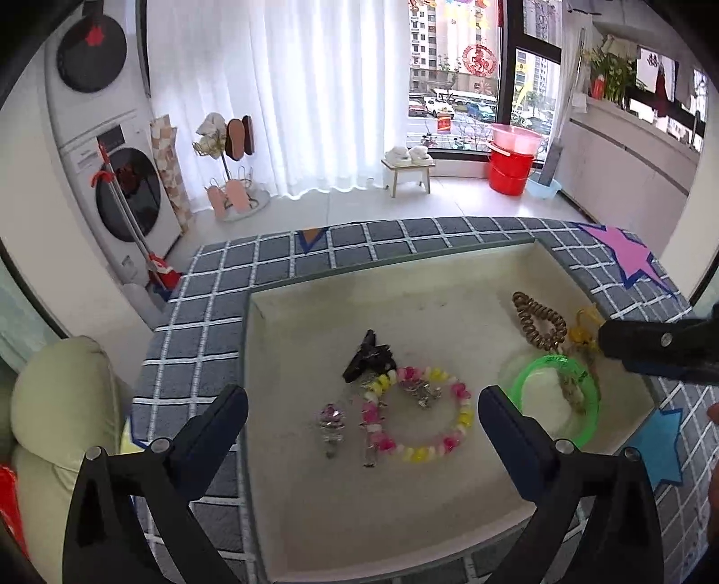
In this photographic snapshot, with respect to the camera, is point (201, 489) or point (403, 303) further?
point (403, 303)

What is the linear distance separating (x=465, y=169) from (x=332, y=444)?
79.62 inches

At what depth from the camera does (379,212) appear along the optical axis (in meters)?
1.450

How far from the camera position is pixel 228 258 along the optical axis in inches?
11.76

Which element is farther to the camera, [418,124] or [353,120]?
[418,124]

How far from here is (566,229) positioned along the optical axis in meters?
0.316

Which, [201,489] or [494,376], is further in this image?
[494,376]

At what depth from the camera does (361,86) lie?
46.49 inches

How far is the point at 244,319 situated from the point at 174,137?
1634 millimetres

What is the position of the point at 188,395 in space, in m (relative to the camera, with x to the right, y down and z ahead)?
(-0.141, 0.071, 0.184)

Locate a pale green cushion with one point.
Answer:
(59,404)

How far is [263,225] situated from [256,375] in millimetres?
1433

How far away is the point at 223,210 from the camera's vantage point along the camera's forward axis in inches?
57.70

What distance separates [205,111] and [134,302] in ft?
4.033

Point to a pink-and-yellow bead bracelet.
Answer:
[465,420]

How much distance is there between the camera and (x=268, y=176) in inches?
61.02

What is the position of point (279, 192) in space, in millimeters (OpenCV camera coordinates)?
(-537, -743, 1643)

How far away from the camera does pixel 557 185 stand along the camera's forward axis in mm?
1516

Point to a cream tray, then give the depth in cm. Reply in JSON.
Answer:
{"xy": [405, 274], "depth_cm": 23.4}

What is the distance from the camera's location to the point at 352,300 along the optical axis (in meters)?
0.234
